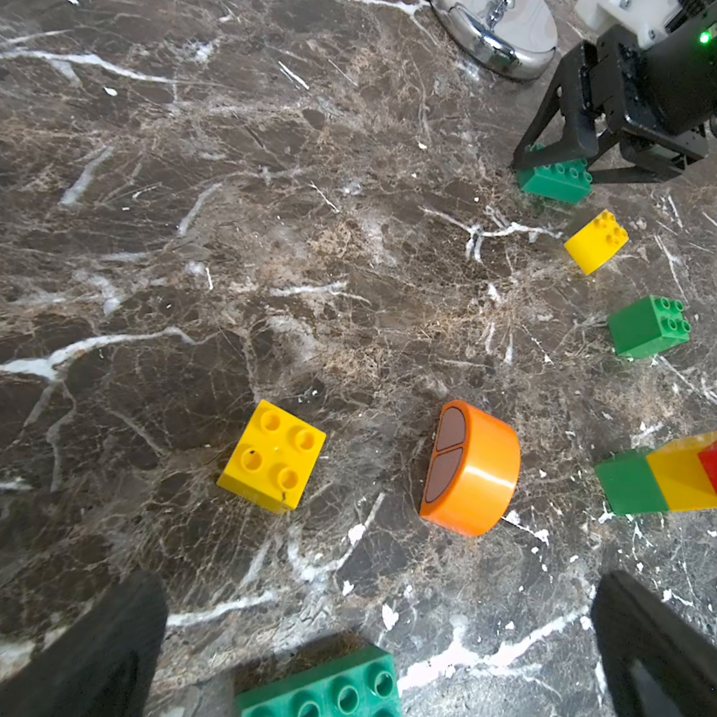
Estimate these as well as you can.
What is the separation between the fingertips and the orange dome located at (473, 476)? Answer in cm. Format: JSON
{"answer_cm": 13}

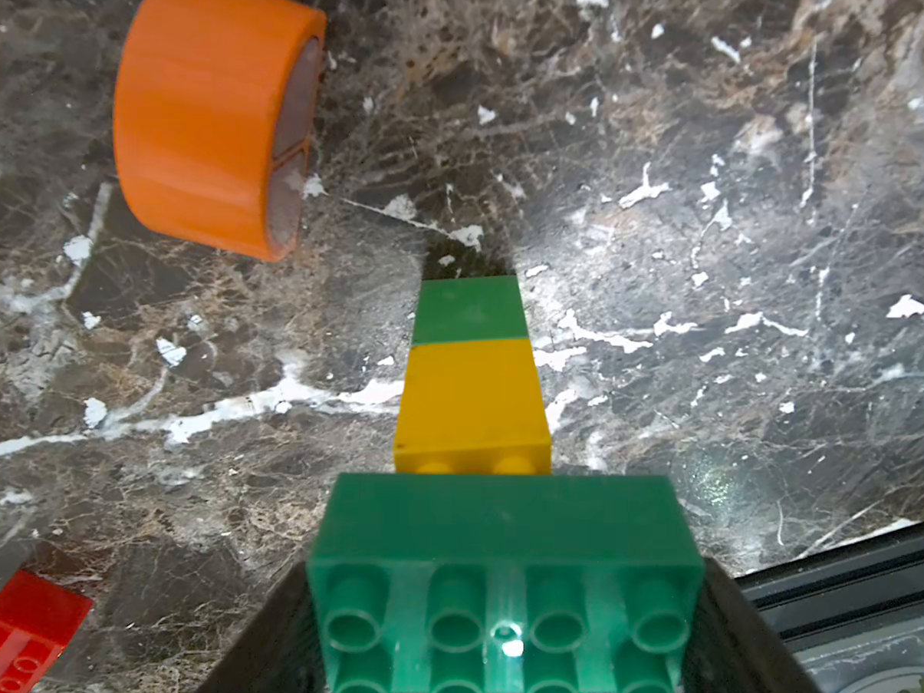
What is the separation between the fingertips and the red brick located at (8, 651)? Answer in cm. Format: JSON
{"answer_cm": 23}

